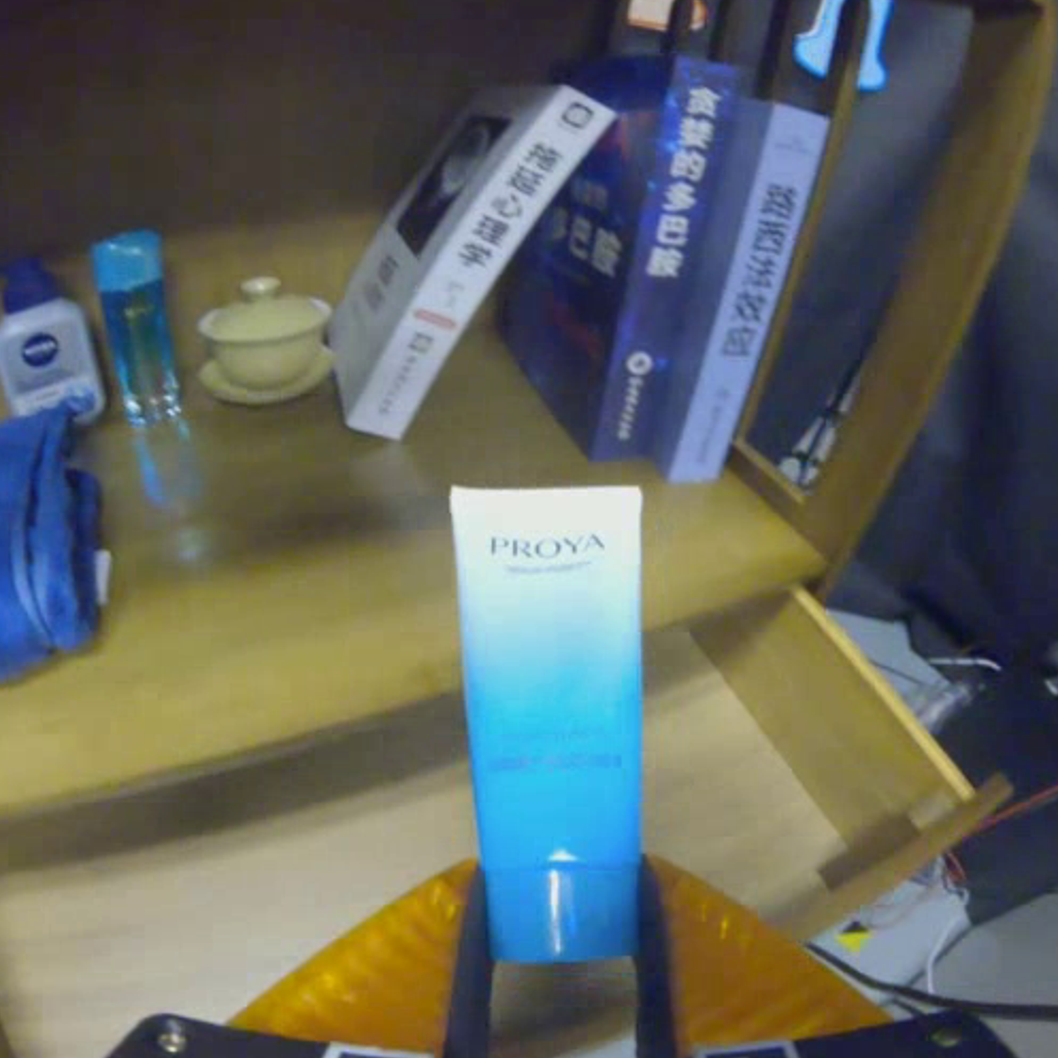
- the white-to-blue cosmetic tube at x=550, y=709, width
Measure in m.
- 0.035 m
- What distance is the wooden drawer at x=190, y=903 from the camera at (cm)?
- 27.1 cm
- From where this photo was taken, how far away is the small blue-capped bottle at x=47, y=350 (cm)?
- 29.4 cm
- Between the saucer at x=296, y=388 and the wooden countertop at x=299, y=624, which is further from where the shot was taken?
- the saucer
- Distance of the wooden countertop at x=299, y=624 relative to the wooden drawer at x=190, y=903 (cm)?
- 17.0 cm
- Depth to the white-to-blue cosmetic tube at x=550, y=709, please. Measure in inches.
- 5.4 in
